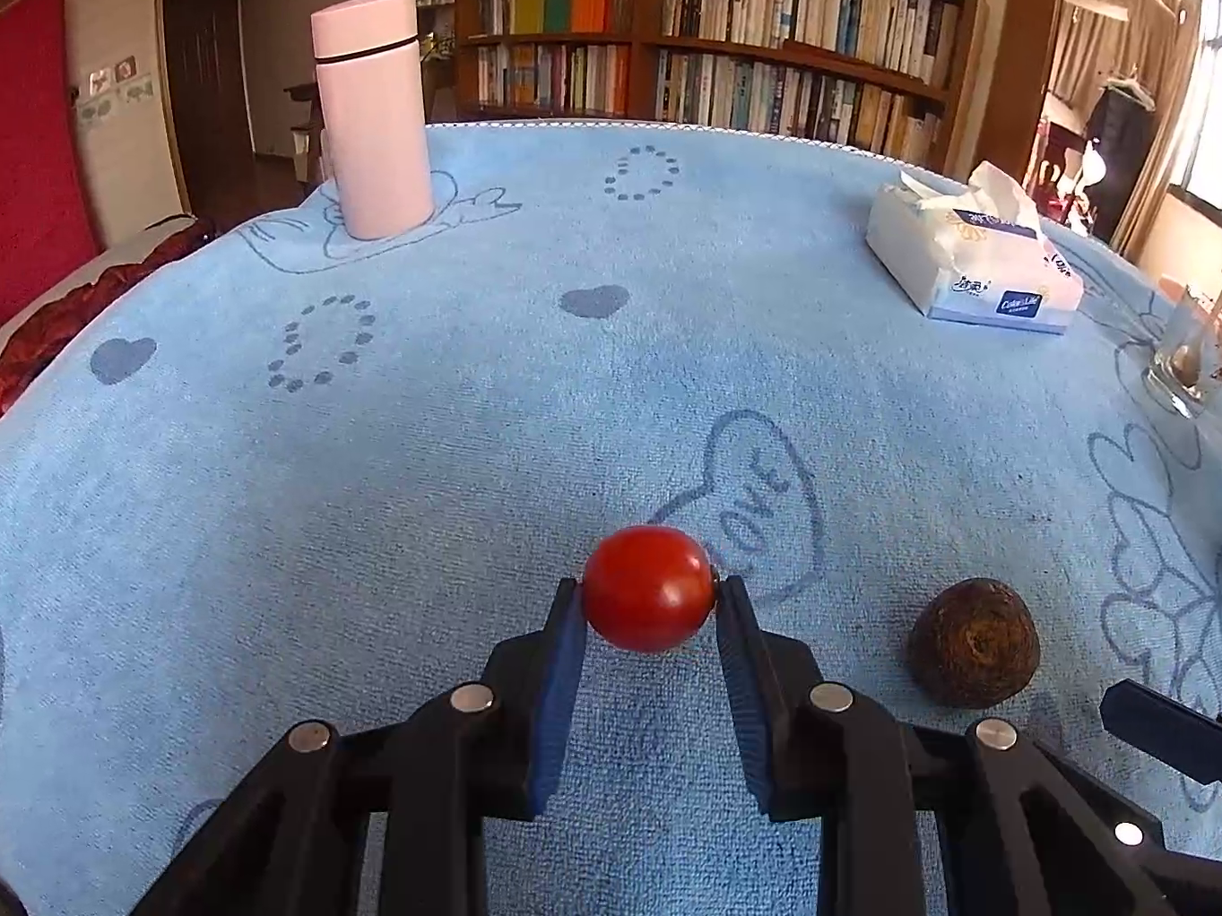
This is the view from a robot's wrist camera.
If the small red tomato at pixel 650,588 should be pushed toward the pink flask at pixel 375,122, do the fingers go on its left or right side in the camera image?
right
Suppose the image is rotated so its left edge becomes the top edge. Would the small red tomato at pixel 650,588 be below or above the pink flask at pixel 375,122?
below
